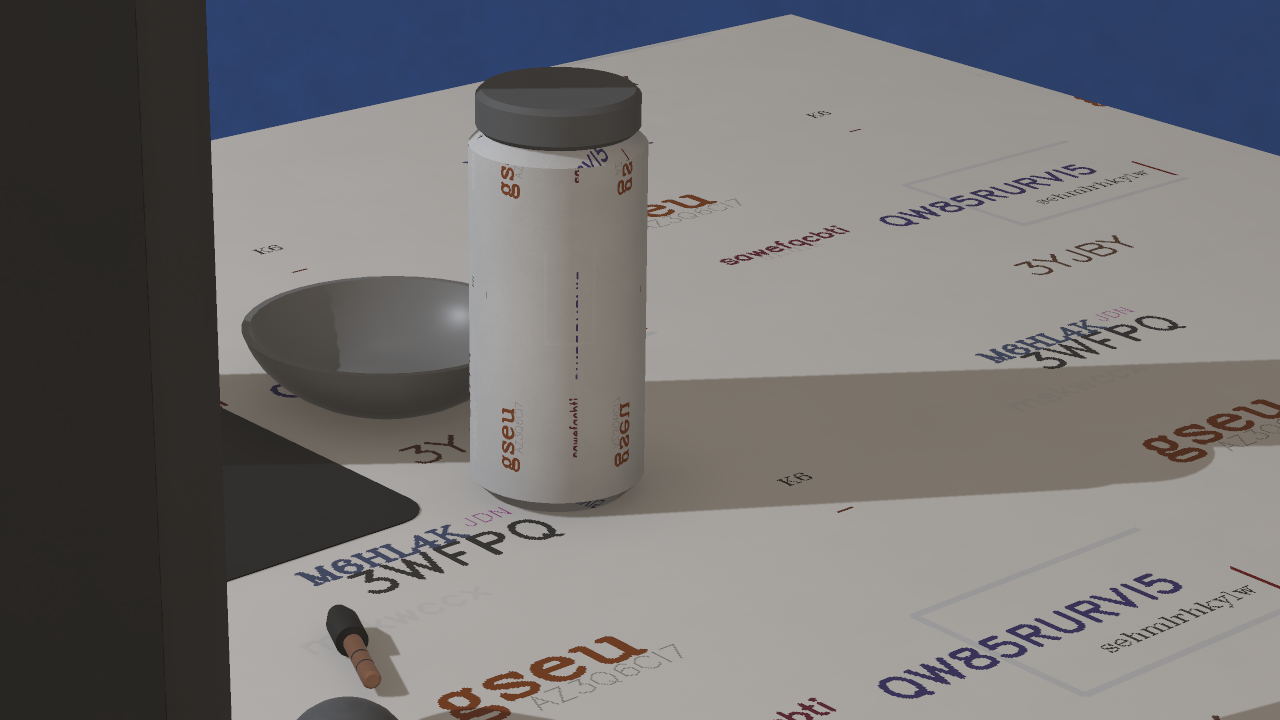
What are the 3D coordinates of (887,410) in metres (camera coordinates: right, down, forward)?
(0.097, 0.020, 1.277)

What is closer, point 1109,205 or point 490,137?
point 490,137

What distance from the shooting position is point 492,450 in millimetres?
1174

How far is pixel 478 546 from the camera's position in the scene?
3.772 ft

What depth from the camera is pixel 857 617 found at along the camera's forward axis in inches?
43.25

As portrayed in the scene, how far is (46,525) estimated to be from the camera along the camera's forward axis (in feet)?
1.765

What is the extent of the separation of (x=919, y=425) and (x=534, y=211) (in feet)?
0.688

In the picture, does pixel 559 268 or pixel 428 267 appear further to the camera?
pixel 428 267

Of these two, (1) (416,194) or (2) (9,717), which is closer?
(2) (9,717)

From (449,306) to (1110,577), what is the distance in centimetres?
32.2

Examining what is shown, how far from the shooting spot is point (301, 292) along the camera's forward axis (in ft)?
4.301

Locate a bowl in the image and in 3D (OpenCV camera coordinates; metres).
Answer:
(367, 343), at (-0.111, -0.007, 1.317)

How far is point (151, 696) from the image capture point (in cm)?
54.7

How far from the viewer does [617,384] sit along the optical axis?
116.4cm

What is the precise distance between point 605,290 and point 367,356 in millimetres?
192

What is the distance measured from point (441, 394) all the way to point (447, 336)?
0.271 feet

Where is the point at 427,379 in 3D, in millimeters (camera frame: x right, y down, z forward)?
(-80, 7, 1226)

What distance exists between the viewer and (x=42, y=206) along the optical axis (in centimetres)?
51.8
